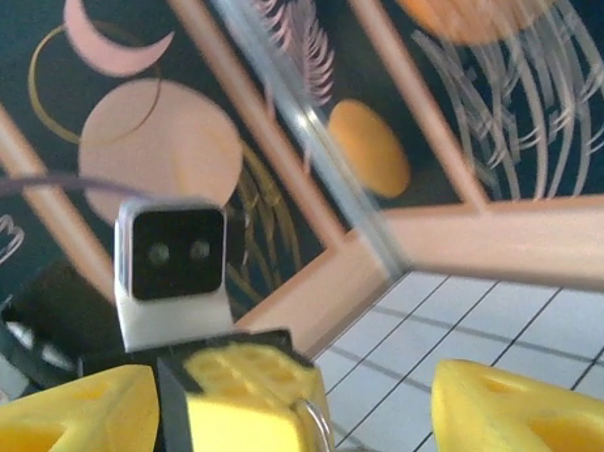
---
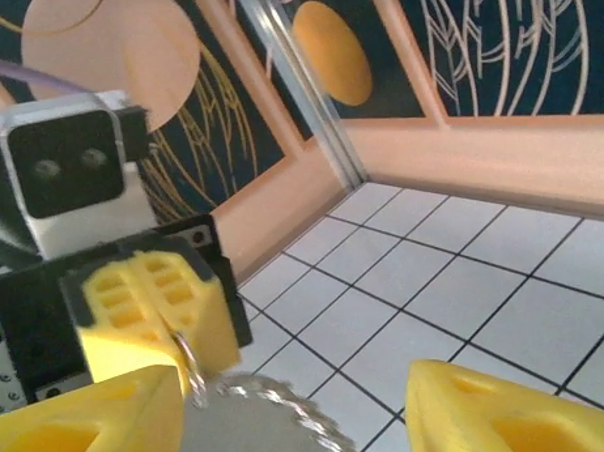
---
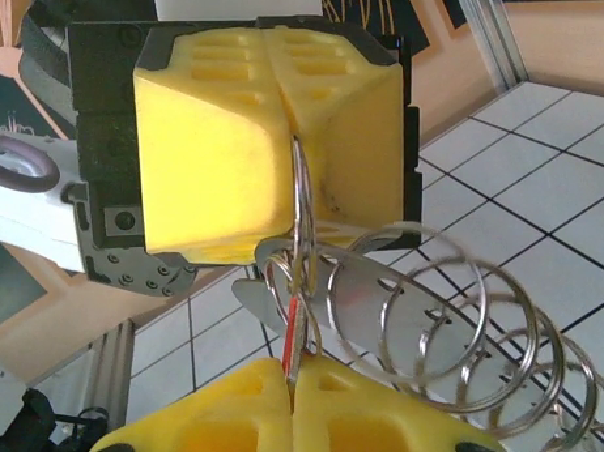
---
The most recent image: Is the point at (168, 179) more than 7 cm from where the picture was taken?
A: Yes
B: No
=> A
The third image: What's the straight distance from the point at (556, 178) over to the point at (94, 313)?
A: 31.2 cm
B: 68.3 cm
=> B
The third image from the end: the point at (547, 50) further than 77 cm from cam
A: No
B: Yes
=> A
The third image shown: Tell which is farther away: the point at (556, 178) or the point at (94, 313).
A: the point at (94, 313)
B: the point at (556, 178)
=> A
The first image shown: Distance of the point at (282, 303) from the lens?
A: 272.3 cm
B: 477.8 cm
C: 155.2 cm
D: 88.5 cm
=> D
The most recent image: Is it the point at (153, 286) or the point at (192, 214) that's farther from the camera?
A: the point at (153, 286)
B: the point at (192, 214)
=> A
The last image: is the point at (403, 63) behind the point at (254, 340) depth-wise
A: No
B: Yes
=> A
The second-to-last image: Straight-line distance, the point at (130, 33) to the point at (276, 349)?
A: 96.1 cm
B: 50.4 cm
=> B
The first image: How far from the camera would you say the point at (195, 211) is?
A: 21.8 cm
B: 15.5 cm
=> A
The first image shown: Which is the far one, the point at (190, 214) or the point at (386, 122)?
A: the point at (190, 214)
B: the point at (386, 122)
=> B
